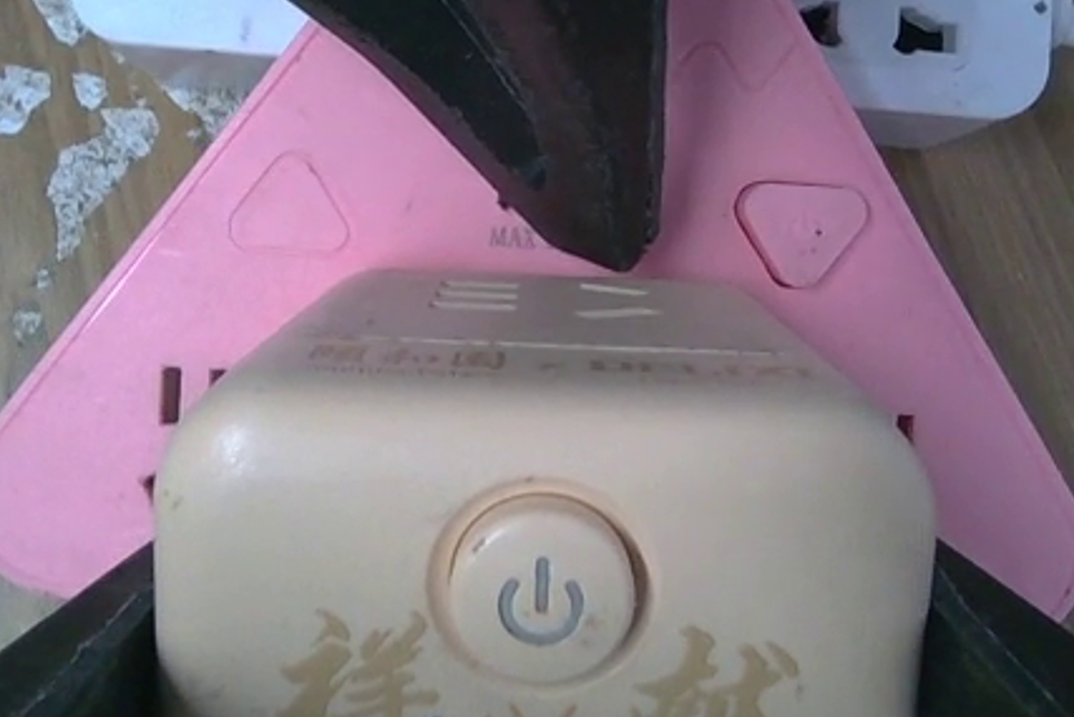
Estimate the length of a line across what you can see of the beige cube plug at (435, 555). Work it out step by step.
Physical size: about 5.8 cm
Edge pixels: (157, 555), (931, 555)
Size in the image = 931 - 157 = 774 px
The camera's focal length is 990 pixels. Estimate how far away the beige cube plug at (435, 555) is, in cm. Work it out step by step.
Distance = focal length * physical size / size in the image = 990 * 5.8 / 774 = 7.4 cm
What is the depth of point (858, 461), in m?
0.072
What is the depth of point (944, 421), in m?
0.130
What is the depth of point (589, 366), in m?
0.079
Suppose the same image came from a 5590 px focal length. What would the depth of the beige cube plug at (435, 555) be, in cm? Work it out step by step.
Distance = focal length * physical size / size in the image = 5590 * 5.8 / 774 = 41.9 cm
